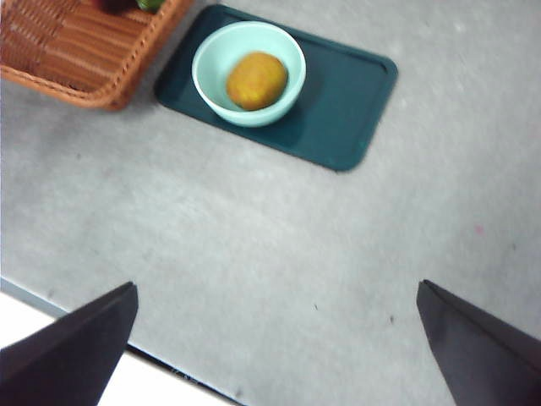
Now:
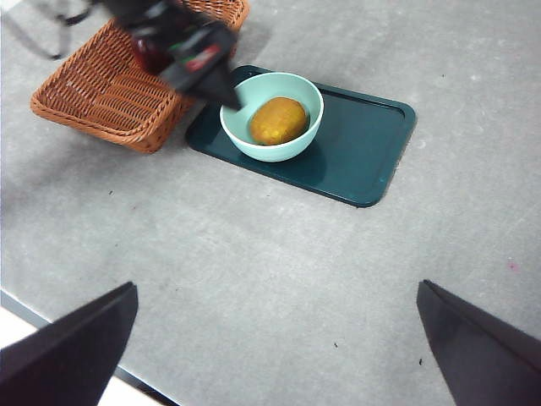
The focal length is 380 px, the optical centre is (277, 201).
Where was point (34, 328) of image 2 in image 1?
[19, 301]
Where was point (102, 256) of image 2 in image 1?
[79, 226]
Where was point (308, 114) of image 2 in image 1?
[289, 73]
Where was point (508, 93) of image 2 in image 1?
[490, 46]
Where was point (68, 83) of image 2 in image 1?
[13, 27]
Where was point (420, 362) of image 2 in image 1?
[391, 319]
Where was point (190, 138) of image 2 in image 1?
[159, 93]
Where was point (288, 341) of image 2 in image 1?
[272, 305]
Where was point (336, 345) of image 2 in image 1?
[316, 307]
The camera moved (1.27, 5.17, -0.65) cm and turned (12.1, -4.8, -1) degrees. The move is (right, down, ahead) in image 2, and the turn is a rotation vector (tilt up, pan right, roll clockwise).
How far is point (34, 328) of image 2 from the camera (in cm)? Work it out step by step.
Same point in image 1: (19, 301)
Lens distortion: small
Corrected for the turn = (19, 301) rotated by (-12.1, 4.8, 1) degrees = (43, 381)
Shift in y = 381 - 328 = 53 px
Pixels from centre = 381 - 201 = 180 px
Depth = (focal length * move down - pixels from centre * move ahead) / shift = (380 * 5.17 - 180 * (-0.65)) / 53 = (1964.6 - (-117)) / 53 = 2081.6 / 53 = 39.3 cm
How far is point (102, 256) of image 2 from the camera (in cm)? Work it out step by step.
Same point in image 1: (79, 226)
Lens distortion: small
Corrected for the turn = (79, 226) rotated by (-12.1, 4.8, 1) degrees = (111, 303)
Shift in y = 303 - 256 = 47 px
Pixels from centre = 303 - 201 = 102 px
Depth = (focal length * move down - pixels from centre * move ahead) / shift = (380 * 5.17 - 102 * (-0.65)) / 47 = (1964.6 - (-66.3)) / 47 = 2030.9 / 47 = 43.2 cm
